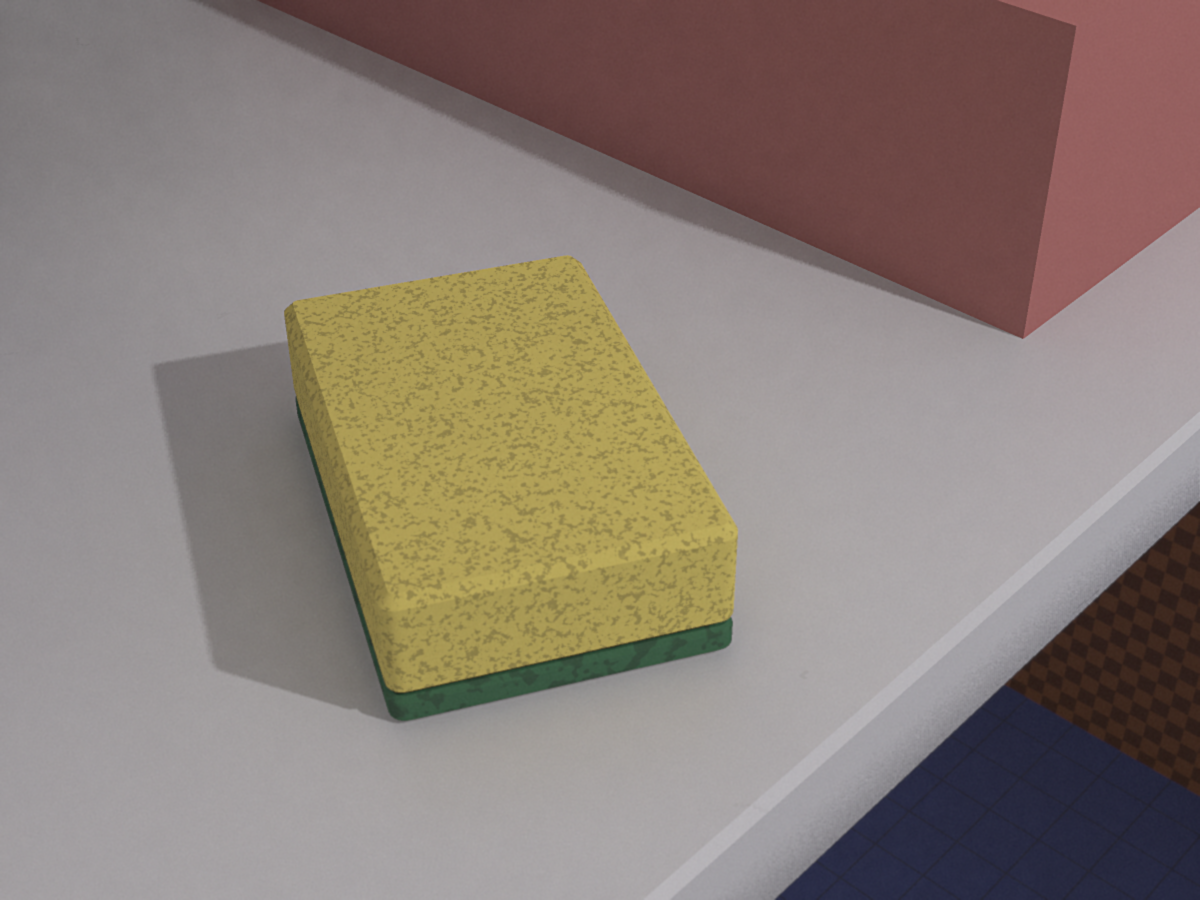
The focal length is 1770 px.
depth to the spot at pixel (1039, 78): 36.4 cm
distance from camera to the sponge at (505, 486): 31.0 cm
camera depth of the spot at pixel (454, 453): 31.8 cm
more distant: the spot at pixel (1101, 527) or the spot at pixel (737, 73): the spot at pixel (737, 73)
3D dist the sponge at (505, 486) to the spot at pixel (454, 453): 1.4 cm
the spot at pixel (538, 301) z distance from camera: 35.8 cm
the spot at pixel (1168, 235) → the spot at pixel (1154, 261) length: 1.4 cm
